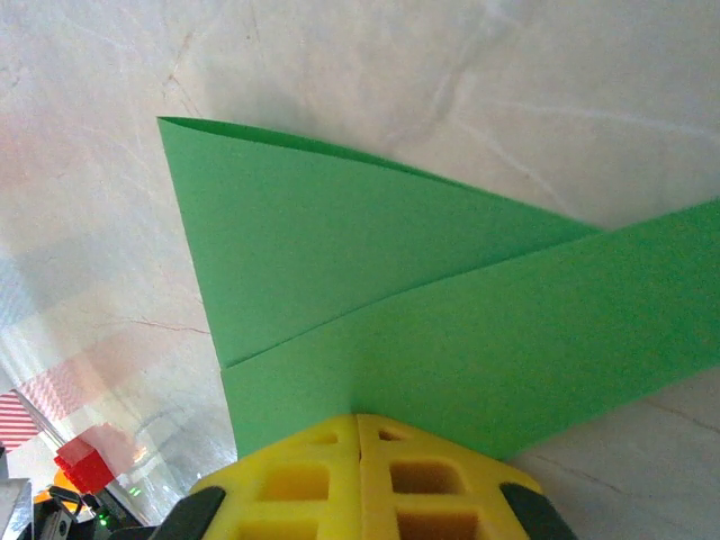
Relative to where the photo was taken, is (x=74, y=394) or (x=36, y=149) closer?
(x=36, y=149)

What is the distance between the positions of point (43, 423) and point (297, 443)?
0.630 meters

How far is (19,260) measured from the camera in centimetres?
22.8

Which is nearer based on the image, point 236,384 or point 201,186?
point 201,186

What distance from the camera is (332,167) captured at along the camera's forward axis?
0.065m

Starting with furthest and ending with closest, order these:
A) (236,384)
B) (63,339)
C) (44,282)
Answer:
(63,339), (44,282), (236,384)

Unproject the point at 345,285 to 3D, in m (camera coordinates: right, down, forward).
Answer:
(-0.002, 0.002, 0.075)

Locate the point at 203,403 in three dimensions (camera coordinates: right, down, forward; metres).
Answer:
(-0.052, 0.045, 0.150)

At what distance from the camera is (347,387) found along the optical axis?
0.086 metres

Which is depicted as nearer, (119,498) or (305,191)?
(305,191)

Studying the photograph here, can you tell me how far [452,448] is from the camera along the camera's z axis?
0.239 feet

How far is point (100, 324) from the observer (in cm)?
18.5

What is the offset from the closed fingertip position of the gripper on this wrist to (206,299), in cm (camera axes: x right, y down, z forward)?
(-3.7, -2.8, 1.3)

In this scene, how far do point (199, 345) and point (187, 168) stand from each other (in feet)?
0.203

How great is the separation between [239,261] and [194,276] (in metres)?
0.028

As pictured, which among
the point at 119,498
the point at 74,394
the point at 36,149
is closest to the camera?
the point at 36,149

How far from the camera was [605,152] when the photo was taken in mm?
44

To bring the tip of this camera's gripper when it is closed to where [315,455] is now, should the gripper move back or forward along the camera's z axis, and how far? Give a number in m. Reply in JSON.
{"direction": "back", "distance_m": 0.021}

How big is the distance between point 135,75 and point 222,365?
71 millimetres

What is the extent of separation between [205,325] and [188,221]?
0.121ft

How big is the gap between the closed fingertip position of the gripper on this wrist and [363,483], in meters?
0.030

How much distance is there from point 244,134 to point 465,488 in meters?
0.065

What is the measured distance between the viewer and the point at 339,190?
0.066 m

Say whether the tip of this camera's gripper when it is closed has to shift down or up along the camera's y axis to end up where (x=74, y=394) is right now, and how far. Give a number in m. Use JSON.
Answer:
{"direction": "down", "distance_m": 0.051}

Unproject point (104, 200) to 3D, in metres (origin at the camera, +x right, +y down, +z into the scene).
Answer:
(-0.072, -0.020, 0.125)

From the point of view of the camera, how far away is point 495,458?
0.070 metres

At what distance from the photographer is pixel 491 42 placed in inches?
1.79
